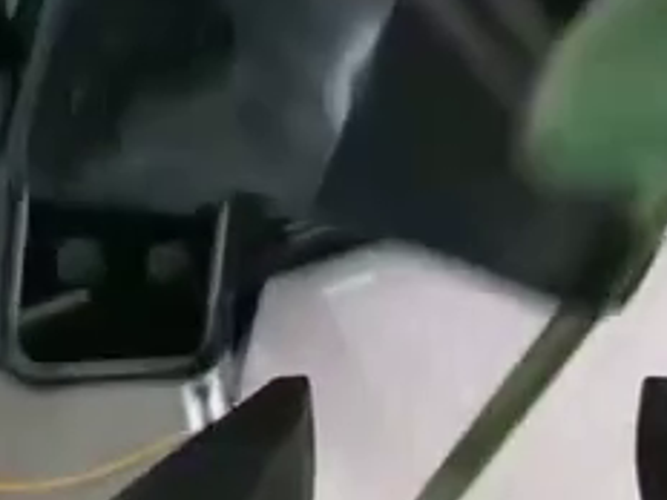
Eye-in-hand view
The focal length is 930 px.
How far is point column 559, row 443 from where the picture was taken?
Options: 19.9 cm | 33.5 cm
33.5 cm
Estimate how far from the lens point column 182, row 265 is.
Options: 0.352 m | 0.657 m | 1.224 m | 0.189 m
0.189 m
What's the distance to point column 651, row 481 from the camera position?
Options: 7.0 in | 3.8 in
3.8 in
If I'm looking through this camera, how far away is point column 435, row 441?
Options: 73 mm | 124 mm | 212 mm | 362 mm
362 mm
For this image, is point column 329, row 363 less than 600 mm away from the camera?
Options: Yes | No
Yes
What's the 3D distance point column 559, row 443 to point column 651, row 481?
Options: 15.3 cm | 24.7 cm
24.7 cm
